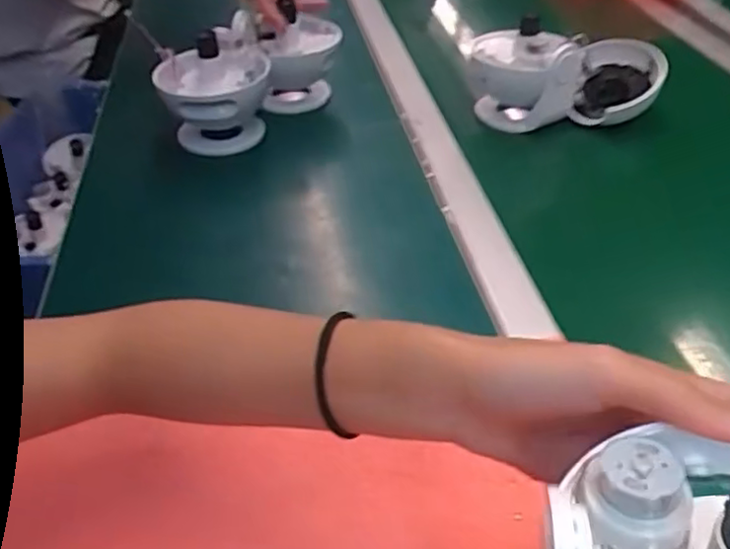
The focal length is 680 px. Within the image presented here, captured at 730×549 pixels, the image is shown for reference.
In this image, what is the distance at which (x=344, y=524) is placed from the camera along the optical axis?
38.6 cm

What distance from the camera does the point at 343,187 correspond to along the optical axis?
0.685 meters

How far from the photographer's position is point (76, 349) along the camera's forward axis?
0.352 m

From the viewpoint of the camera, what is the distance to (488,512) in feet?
1.254

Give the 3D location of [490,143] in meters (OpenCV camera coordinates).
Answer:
(0.174, -0.181, 0.939)

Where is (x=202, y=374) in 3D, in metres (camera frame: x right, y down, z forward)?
(-0.081, 0.050, 0.339)

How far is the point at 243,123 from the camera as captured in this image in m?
0.758

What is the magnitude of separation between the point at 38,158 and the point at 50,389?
940mm

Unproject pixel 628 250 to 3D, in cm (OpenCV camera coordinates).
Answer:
(38.4, -3.5, 98.5)

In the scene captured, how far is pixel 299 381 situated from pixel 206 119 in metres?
0.444

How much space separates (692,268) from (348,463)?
2.294 ft

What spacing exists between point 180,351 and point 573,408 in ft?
0.635

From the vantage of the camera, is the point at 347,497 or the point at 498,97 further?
the point at 498,97

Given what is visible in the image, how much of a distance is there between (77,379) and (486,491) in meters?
0.234

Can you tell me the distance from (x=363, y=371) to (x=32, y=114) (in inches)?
42.73

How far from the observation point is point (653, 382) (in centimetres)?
24.4

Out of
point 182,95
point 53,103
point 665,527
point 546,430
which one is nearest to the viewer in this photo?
point 665,527

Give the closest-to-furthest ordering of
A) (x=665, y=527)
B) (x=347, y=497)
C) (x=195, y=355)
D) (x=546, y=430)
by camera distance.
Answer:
1. (x=665, y=527)
2. (x=546, y=430)
3. (x=195, y=355)
4. (x=347, y=497)

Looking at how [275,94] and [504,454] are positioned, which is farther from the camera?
[275,94]

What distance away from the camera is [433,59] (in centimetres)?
93.2

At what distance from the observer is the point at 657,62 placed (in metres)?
0.738

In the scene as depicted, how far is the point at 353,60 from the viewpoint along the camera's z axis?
0.890m

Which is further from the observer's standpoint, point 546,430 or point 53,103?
point 53,103
